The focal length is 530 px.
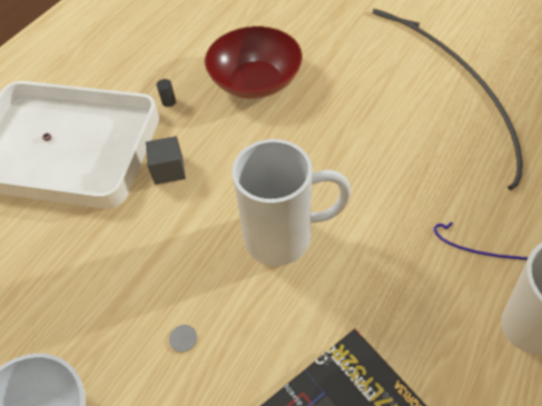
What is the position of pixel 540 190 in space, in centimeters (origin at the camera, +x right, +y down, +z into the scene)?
(27.8, -1.3, 54.5)

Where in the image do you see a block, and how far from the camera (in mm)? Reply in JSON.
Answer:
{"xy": [165, 160], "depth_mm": 547}

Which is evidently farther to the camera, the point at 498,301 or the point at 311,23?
the point at 311,23

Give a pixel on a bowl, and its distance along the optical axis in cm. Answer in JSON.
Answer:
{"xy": [254, 61], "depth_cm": 67.2}

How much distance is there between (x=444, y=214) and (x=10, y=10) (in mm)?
2373

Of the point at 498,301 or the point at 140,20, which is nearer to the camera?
the point at 498,301

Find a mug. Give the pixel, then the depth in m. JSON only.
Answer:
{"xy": [283, 218], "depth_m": 0.442}

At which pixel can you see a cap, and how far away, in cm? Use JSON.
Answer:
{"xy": [166, 92], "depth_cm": 61.9}

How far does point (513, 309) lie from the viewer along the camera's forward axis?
42.9 cm

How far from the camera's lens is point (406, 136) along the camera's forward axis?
595mm

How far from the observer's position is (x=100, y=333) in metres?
0.480

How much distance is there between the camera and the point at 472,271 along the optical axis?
1.632 ft

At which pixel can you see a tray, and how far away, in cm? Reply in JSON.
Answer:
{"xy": [74, 146], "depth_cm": 60.6}

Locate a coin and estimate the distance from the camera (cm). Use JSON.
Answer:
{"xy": [183, 338], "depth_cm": 47.2}

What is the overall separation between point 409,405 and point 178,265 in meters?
0.243

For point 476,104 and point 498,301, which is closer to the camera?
point 498,301

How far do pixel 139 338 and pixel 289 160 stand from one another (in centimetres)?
21.0

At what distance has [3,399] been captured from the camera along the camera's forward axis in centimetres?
43.9

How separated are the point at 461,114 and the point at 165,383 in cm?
43.3

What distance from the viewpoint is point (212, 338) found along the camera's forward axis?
1.550ft

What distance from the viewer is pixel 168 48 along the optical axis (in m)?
0.701

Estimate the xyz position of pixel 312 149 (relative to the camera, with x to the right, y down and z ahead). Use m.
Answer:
(0.046, -0.060, 0.591)

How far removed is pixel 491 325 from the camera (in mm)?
468
